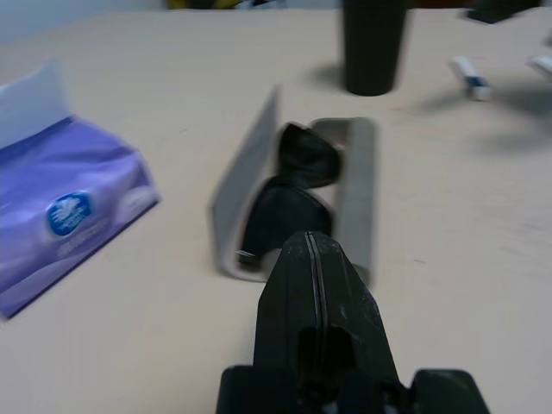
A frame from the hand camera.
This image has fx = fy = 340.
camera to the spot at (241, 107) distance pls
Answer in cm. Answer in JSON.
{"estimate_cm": 37.1}
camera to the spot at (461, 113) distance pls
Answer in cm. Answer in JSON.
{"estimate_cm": 30.7}
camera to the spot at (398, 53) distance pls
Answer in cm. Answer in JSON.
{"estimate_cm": 33.2}
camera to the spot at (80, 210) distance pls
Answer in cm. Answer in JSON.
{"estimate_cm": 20.0}
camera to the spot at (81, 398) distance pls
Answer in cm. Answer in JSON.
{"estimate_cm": 15.4}
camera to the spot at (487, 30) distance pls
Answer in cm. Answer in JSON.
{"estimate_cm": 47.2}
